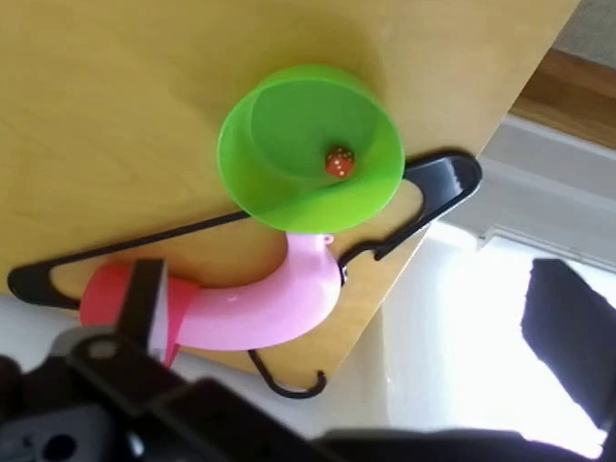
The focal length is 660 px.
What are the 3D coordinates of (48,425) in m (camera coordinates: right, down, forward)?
(-0.043, 0.032, 0.107)

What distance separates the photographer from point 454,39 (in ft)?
1.438

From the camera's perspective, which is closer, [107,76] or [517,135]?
[107,76]

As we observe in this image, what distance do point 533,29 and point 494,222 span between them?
0.601 meters

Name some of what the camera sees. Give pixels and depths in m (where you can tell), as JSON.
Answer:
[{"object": "red die", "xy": [340, 164], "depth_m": 0.485}, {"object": "black hanger", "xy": [441, 178]}]

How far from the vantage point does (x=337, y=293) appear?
0.552 m

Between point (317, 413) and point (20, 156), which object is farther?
point (317, 413)

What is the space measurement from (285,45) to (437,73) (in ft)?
0.335

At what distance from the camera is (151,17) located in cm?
43.0

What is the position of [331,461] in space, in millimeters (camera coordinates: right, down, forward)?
(2, 27, 80)

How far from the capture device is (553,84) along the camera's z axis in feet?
4.149

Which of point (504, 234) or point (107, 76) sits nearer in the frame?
point (107, 76)

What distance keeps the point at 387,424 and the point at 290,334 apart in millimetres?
190

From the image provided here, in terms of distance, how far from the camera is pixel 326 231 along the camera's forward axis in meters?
0.492

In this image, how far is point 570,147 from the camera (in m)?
1.253

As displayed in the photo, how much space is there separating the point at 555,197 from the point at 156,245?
0.765m

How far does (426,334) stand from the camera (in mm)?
829

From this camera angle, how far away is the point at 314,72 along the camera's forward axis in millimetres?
432
